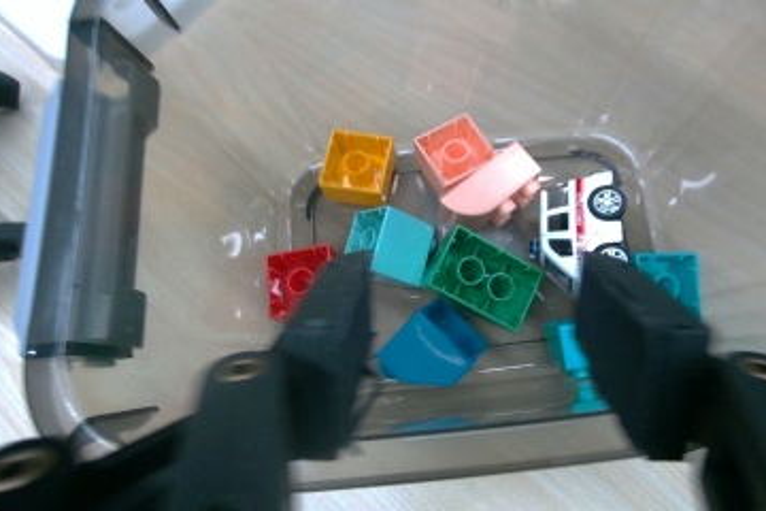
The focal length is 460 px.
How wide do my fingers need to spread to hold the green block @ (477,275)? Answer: 30 millimetres.
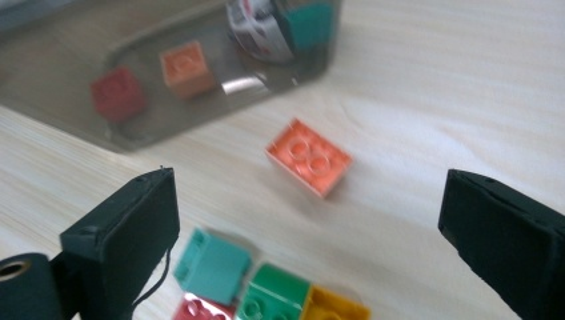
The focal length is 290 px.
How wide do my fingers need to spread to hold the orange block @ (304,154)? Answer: 30 millimetres.
